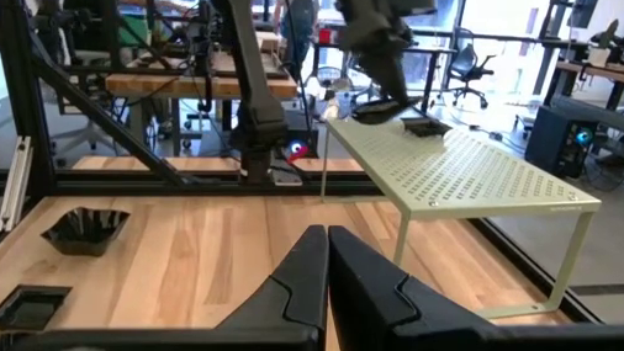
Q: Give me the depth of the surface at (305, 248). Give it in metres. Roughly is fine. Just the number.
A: 0.09
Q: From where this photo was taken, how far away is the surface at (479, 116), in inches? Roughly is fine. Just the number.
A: 180
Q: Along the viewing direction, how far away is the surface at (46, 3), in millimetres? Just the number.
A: 1556
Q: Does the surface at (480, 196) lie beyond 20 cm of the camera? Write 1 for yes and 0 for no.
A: 1
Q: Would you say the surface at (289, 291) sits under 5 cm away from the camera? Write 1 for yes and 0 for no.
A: 0
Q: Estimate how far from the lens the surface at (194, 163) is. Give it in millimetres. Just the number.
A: 846
